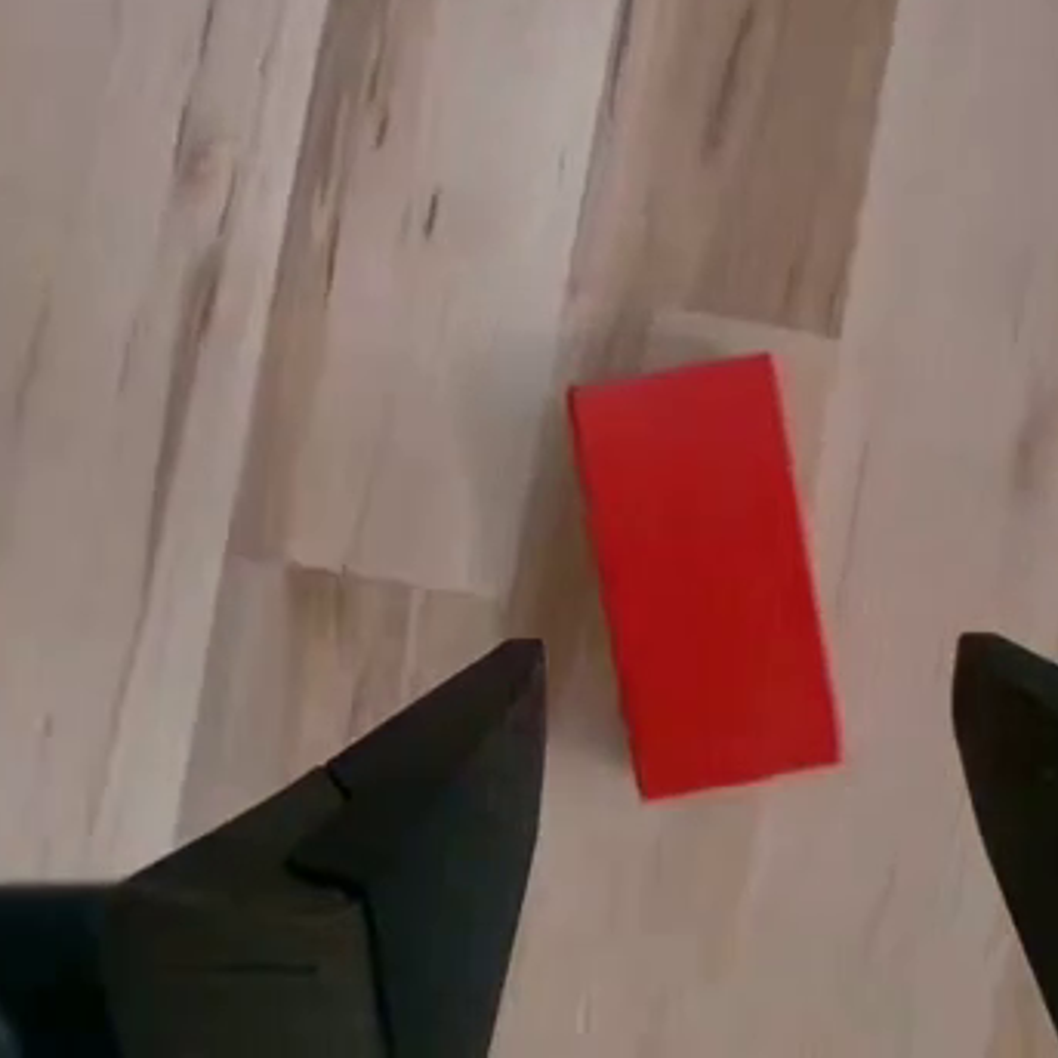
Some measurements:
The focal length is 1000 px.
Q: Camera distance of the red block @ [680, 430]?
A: About 14.1 cm.
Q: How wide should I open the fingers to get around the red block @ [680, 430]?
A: About 2.9 cm.
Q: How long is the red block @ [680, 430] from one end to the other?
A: About 5.9 cm.
